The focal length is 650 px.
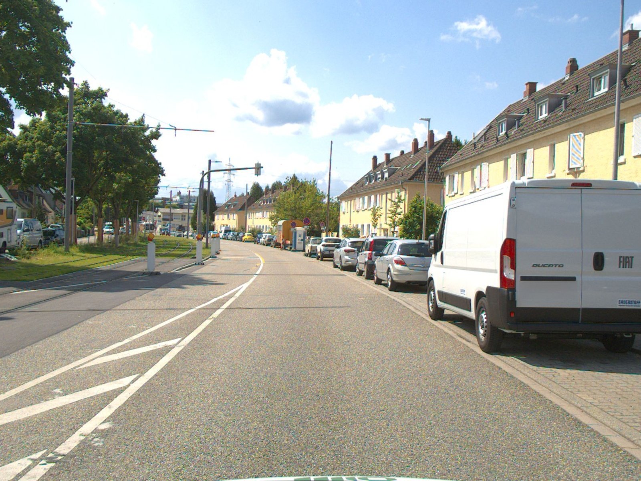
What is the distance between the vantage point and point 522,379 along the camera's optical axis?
7.01 meters

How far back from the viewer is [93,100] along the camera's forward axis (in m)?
46.6

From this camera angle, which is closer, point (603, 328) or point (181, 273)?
point (603, 328)

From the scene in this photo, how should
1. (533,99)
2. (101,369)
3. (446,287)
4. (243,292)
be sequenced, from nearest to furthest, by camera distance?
(101,369)
(446,287)
(243,292)
(533,99)

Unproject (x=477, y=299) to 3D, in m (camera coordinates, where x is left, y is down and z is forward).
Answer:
(-2.27, 0.81, 9.37)

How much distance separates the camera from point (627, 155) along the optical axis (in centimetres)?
2283

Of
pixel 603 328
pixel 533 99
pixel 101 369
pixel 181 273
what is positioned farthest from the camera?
pixel 533 99

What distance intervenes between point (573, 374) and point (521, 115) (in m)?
32.2

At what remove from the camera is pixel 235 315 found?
12.0m

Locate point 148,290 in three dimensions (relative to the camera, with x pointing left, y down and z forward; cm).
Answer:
(461, 127, 1722)

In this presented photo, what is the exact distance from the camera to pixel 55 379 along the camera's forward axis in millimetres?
6610

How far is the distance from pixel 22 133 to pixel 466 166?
107ft

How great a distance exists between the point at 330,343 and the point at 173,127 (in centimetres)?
3224

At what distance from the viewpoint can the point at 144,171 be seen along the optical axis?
67.4 metres

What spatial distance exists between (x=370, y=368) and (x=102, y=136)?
4316 centimetres

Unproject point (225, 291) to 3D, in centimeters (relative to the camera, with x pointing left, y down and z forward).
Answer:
(252, 130, 1719)

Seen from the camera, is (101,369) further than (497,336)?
No

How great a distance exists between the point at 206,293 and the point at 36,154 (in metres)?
31.6

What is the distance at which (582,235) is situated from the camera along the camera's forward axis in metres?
8.17

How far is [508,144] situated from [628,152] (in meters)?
11.1

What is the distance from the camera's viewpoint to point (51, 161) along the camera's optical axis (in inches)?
1729

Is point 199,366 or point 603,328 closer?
point 199,366

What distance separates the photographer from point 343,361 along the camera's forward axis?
7799 mm
